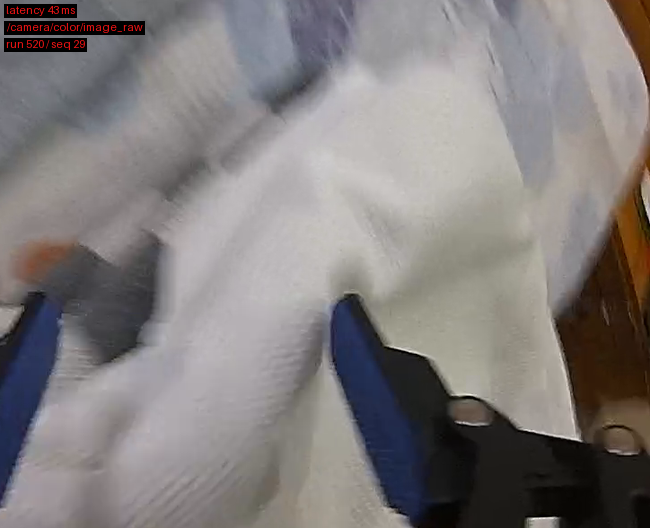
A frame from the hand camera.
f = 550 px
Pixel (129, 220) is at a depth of 29 centimetres.
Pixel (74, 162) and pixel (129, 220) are 5 centimetres apart.
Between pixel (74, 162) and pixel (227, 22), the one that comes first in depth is pixel (74, 162).
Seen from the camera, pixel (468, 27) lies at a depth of 49 centimetres.
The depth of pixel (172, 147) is 31 centimetres.
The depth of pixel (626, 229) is 73 centimetres.
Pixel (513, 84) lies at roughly 53 centimetres from the camera.
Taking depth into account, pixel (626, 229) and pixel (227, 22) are 66 centimetres apart.
